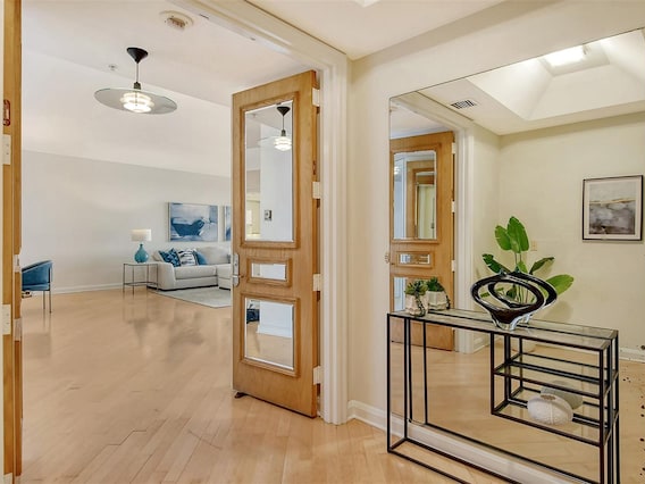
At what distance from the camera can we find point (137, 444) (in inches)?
90.3

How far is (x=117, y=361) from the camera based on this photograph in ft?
12.5

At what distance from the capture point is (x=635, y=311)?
164cm

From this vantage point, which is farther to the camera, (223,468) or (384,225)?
(384,225)

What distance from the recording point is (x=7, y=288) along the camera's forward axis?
4.82 ft

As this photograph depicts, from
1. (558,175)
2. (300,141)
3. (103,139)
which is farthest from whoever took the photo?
(103,139)

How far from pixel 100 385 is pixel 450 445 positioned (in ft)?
8.93

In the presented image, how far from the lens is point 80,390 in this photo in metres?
3.10

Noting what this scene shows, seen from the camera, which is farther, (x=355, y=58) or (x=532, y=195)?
(x=355, y=58)

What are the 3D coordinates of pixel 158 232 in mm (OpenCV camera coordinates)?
(-3863, -228, 9230)

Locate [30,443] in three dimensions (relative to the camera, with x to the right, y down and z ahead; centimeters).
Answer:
(-169, 117, 228)

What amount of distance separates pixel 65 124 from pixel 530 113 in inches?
267

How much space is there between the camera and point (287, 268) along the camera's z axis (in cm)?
271

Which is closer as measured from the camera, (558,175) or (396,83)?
(558,175)

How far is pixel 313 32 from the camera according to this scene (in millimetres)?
2300

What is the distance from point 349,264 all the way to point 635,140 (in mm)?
1633

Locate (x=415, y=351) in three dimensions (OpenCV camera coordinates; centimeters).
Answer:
(60, 70, 250)

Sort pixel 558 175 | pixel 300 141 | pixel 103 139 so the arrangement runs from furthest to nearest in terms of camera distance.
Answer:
pixel 103 139
pixel 300 141
pixel 558 175

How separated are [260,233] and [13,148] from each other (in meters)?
1.59

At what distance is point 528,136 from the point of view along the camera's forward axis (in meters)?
1.94

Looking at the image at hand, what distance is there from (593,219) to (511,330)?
0.63 m

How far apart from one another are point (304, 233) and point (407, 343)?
957mm

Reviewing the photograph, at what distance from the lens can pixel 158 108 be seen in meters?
4.17
